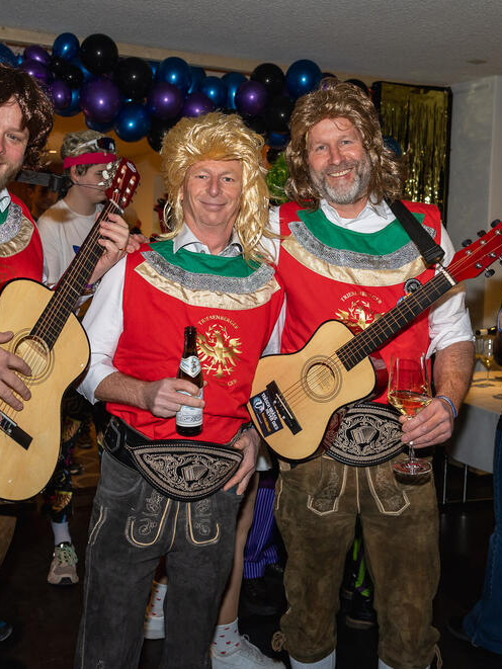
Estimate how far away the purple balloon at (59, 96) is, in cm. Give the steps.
Endpoints: (53, 79), (65, 109)
Real span: about 20.9 cm
Apparent span = sqrt((65 - 53)^2 + (109 - 79)^2) = 32 px
Focal length: about 730 px
Distance = focal length * real span / apparent span = 730 * 20.9 / 32 = 476.8 cm
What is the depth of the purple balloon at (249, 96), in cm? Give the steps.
Endpoints: (251, 79), (251, 117)
Real span: about 27.9 cm
Apparent span = 117 - 79 = 38 px
Distance = focal length * real span / apparent span = 730 * 27.9 / 38 = 536.0 cm
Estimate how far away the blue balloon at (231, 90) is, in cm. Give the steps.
Endpoints: (237, 72), (222, 107)
Real span: about 28.7 cm
Apparent span = sqrt((237 - 222)^2 + (107 - 72)^2) = 38 px
Distance = focal length * real span / apparent span = 730 * 28.7 / 38 = 551.3 cm
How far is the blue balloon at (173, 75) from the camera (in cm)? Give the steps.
Endpoints: (158, 65), (192, 81)
Real span: about 26.8 cm
Apparent span = sqrt((192 - 158)^2 + (81 - 65)^2) = 38 px
Distance = focal length * real span / apparent span = 730 * 26.8 / 38 = 514.8 cm
